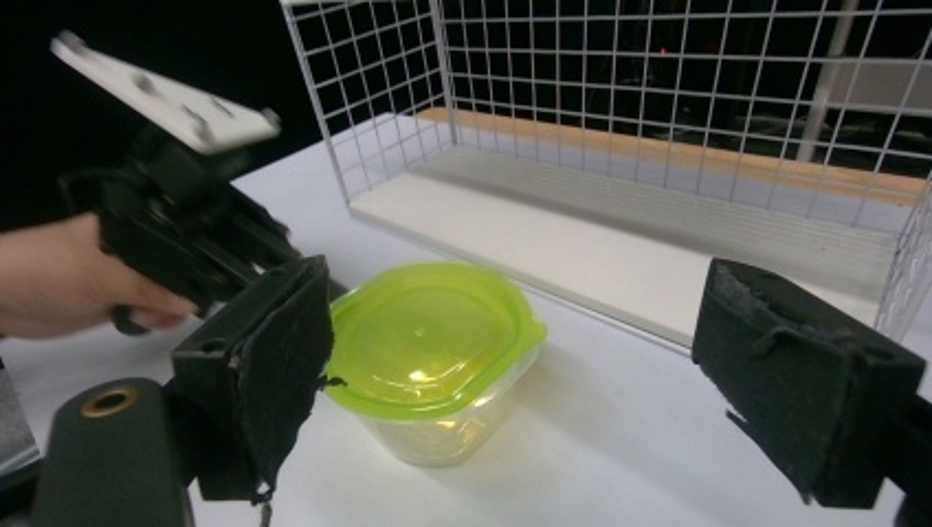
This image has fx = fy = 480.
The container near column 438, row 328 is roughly 4.1 inches across.
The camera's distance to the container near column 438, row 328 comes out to 9.2 inches.
